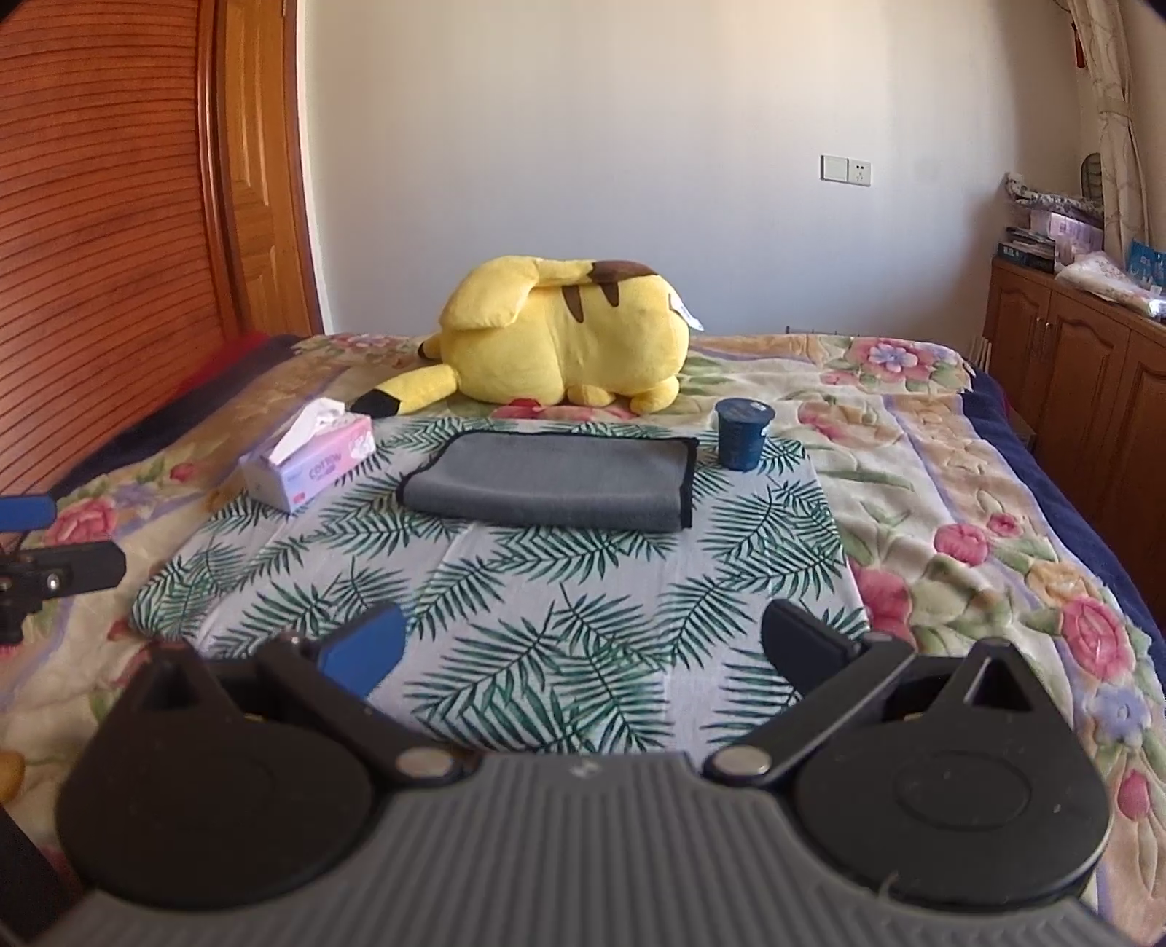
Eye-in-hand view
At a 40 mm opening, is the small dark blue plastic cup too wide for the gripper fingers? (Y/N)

Y

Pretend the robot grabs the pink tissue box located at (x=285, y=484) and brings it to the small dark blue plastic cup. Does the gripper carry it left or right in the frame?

Right

